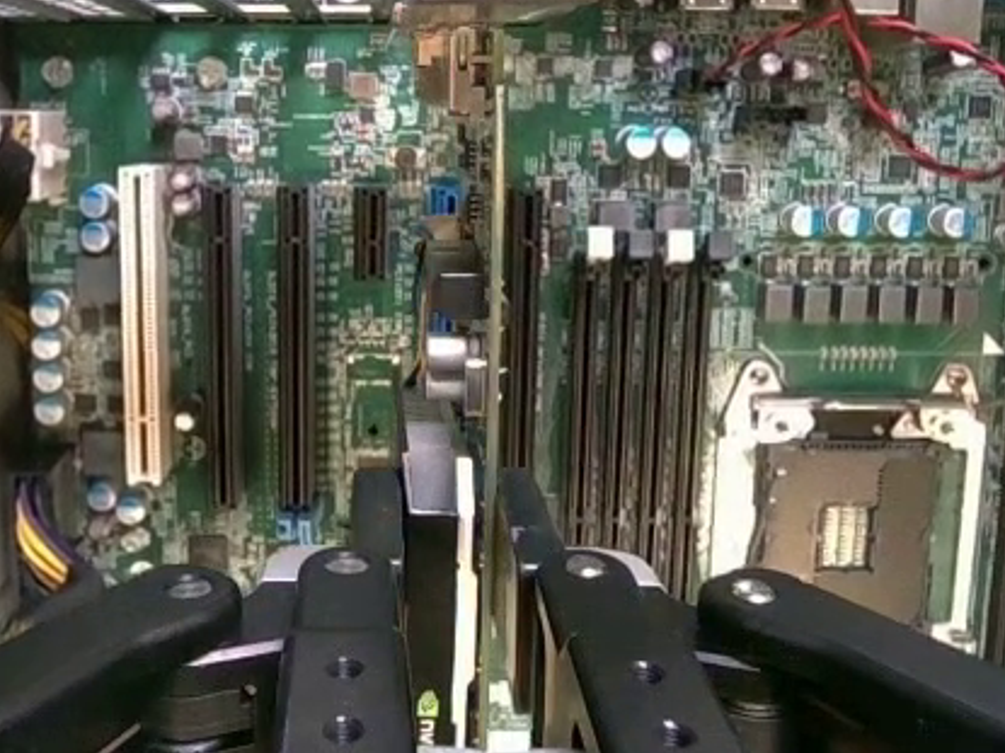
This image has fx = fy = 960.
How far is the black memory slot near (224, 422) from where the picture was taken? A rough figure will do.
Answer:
Roughly 10 inches.
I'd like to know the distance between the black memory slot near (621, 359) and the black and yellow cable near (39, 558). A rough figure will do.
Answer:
My estimate is 6 inches.
